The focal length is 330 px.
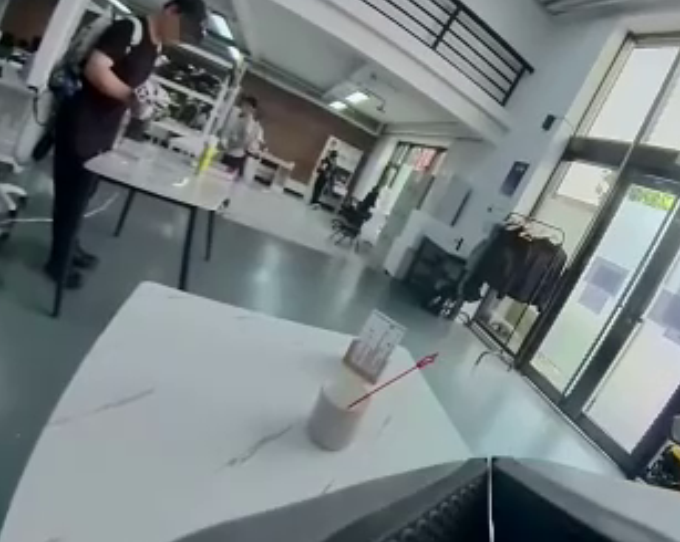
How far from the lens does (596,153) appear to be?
288.1 cm

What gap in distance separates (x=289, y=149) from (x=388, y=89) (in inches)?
90.62

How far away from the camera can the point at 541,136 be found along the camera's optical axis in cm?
342.6

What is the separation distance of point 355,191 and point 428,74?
3244 mm

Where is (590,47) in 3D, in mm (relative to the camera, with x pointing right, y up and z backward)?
(2868, 3050, -3067)

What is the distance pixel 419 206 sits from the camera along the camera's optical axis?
4.840 metres

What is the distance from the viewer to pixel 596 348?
2295 mm

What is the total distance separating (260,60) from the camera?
6377 mm

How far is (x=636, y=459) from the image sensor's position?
65.15 inches

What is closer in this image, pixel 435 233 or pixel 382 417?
pixel 382 417

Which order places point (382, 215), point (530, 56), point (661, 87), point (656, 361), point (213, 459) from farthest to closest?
point (382, 215) → point (530, 56) → point (661, 87) → point (656, 361) → point (213, 459)

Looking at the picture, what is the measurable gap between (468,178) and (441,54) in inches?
69.21

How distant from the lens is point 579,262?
2.731 metres

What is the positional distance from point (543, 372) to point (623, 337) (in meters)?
0.930

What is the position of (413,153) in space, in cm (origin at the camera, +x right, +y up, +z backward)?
(125.9, 222.9, -614.7)

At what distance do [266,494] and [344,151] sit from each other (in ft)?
22.454

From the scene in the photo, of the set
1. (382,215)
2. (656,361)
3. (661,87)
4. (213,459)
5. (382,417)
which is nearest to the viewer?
(213,459)

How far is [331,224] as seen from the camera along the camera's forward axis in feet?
20.781

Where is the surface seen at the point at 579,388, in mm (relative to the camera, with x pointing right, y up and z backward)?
(2054, -1076, -2344)

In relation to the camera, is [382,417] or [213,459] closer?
[213,459]

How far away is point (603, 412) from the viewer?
6.793ft

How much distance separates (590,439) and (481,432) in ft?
4.023

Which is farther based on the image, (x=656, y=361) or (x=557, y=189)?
(x=557, y=189)
